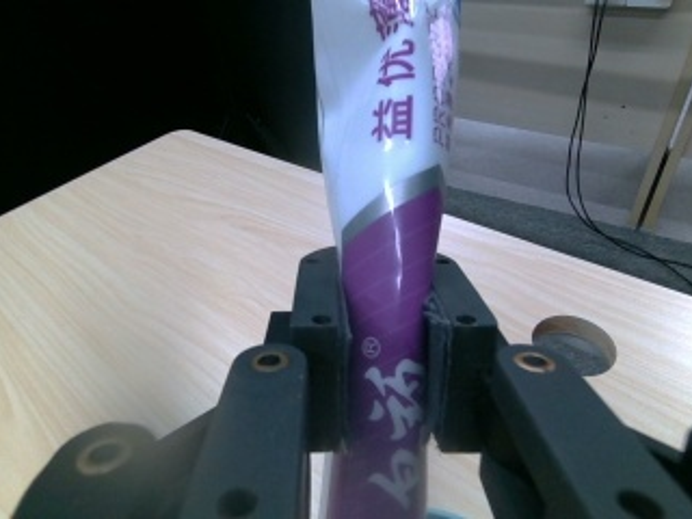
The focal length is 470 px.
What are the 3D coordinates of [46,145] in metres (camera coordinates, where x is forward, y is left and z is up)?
(0.855, 0.559, 0.212)

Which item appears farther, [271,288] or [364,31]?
[271,288]

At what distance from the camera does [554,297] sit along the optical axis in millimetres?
341

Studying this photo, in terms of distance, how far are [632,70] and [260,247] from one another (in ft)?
3.91

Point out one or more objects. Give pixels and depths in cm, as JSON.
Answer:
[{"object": "tube", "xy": [390, 217], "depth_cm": 8.4}]

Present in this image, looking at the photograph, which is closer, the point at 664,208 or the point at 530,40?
the point at 530,40

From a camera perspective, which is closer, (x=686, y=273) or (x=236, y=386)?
(x=236, y=386)

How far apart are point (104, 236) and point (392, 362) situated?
0.45 meters

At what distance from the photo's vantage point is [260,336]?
1.107 ft

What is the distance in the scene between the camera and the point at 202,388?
0.31 metres

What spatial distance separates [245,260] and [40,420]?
0.614ft

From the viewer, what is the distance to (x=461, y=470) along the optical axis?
252mm

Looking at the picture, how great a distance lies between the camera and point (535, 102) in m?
1.37

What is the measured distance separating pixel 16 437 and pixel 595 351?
38.1cm

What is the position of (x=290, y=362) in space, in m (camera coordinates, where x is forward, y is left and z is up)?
(0.070, 0.008, -0.015)

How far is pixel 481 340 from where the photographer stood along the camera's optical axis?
76 mm

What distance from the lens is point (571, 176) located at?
144.2 cm

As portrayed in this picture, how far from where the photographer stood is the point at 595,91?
4.125 ft
